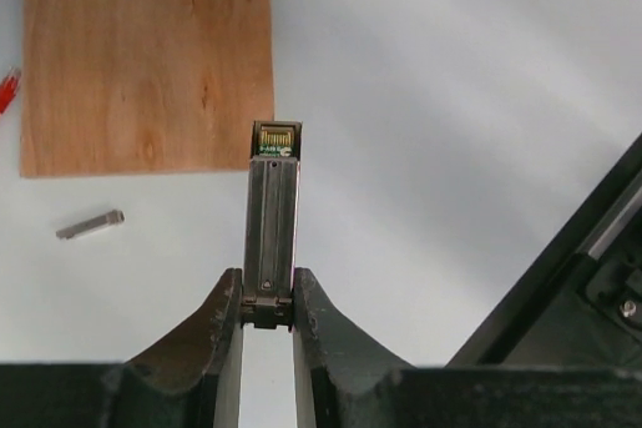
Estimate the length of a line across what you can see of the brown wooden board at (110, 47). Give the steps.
Real size ≈ 21.7 cm
Edges: (24, 50), (269, 42)
Size in the image = √((269 − 24)² + (50 − 42)²) = 245 px
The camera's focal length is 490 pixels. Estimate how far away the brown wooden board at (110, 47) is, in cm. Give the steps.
Depth = focal length × real size / size in the image = 490 × 21.7 / 245 = 43.4 cm
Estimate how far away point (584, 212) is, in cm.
42.2
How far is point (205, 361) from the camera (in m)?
0.08
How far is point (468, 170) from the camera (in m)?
0.42
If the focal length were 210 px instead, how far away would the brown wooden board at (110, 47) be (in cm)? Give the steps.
Depth = focal length × real size / size in the image = 210 × 21.7 / 245 = 18.6 cm
